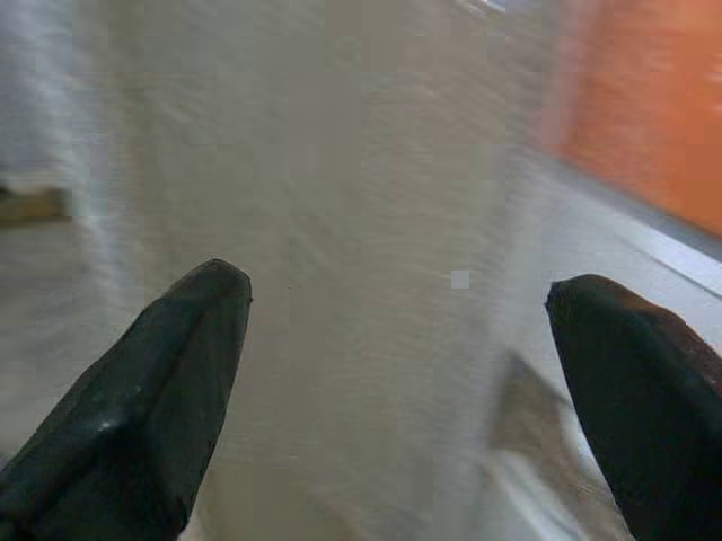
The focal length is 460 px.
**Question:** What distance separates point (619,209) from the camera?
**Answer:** 25.6 cm, roughly.

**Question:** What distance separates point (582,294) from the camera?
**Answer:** 8.9 cm, roughly.

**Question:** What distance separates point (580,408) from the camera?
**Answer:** 8.8 cm, roughly.

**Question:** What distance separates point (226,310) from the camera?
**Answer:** 8.3 cm, roughly.

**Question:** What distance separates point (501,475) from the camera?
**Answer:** 42.2 cm, roughly.

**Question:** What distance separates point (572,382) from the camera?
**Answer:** 9.1 cm, roughly.

